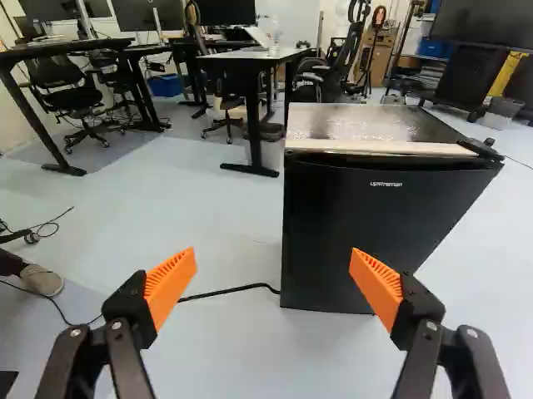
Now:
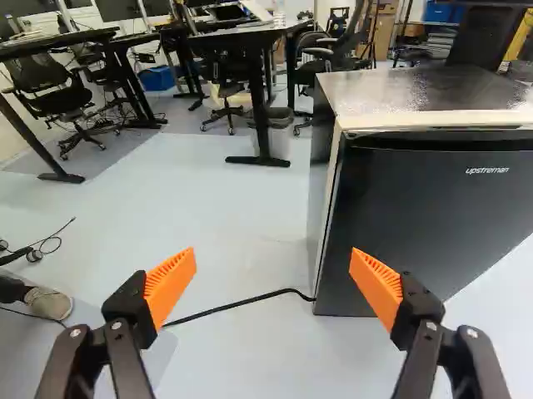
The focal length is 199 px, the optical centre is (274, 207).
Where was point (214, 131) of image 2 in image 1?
[213, 139]
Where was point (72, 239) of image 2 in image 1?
[69, 226]
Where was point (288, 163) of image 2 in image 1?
[277, 173]
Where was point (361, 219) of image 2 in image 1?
[306, 217]
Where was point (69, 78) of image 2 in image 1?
[82, 79]
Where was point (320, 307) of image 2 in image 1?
[283, 300]
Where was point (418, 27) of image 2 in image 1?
[412, 60]
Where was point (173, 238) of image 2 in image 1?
[163, 232]
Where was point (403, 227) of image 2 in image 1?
[339, 226]
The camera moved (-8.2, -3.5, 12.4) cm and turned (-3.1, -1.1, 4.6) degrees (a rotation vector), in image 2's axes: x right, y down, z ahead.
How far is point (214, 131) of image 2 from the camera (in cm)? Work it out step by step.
Match in image 1: (213, 139)
Lens distortion: small
Corrected for the turn = (213, 139) rotated by (3.1, 1.1, -4.6) degrees = (210, 132)
Parallax in x = 210 - 214 = -4 px, too small to triangulate
Depth by eye ~ 227.4 cm
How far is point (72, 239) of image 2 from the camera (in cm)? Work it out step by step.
Match in image 1: (69, 226)
Lens distortion: small
Corrected for the turn = (69, 226) rotated by (3.1, 1.1, -4.6) degrees = (80, 231)
Parallax in x = 80 - 72 = 8 px, too small to triangulate
Depth by eye ~ 116.6 cm
